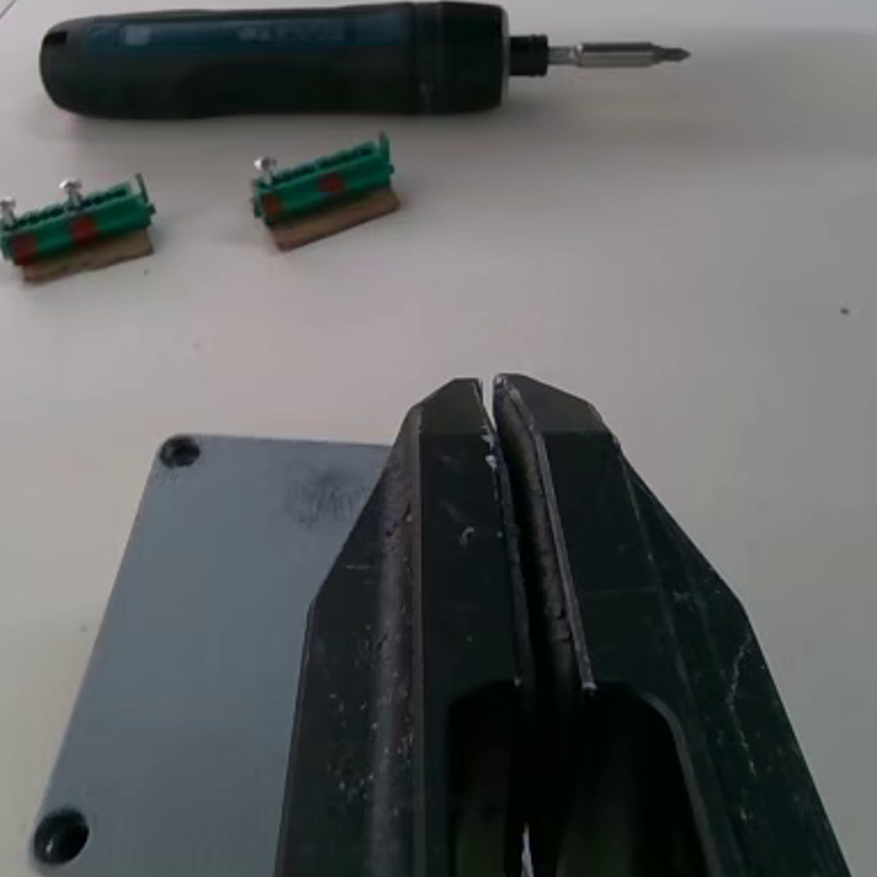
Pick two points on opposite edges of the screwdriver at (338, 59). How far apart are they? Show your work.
Actual size ~ 24.2 cm
Edges: (42, 65), (687, 53)
Size in the image = sqrt((687 - 42)**2 + (65 - 53)**2) = 645 px
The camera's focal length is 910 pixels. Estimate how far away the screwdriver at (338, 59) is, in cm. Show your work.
Depth = focal length * actual size / size in the image = 910 * 24.2 / 645 = 34.1 cm
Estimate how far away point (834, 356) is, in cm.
25.8
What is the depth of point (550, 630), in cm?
6.2
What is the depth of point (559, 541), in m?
0.066
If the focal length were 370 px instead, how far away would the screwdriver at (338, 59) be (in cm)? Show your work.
Depth = focal length * actual size / size in the image = 370 * 24.2 / 645 = 13.9 cm
